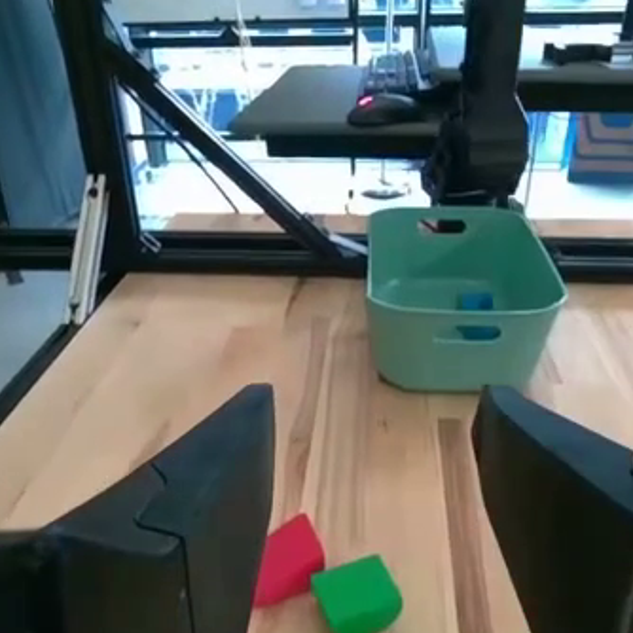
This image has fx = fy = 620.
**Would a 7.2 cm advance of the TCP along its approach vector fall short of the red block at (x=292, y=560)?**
yes

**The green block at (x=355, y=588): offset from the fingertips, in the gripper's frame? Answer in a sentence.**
In the gripper frame, the offset from the fingertips to the green block at (x=355, y=588) is 0.5 cm right, 18.2 cm down and 13.8 cm forward.

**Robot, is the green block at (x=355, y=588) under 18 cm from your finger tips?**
no

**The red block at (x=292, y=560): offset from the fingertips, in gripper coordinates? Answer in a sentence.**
Measured from the fingertips in the end effector's frame, the red block at (x=292, y=560) lies 2.6 cm left, 18.0 cm down and 15.6 cm forward.

